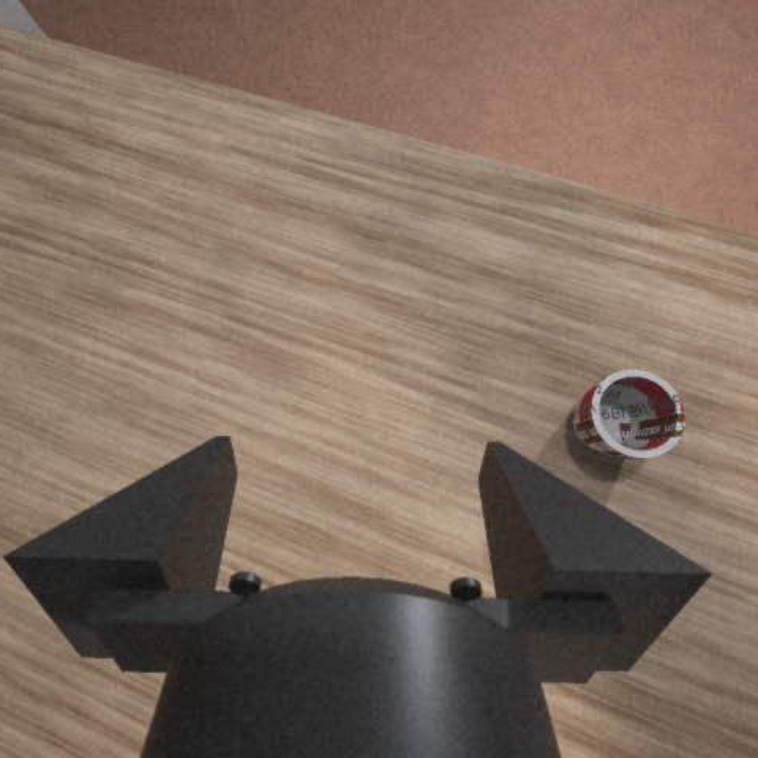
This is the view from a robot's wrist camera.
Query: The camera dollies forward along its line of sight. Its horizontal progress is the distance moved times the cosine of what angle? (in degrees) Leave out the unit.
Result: 77
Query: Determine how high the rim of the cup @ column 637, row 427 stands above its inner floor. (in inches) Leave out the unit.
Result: 1.6
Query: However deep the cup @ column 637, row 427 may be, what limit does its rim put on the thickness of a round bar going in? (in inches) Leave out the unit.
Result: 1.7
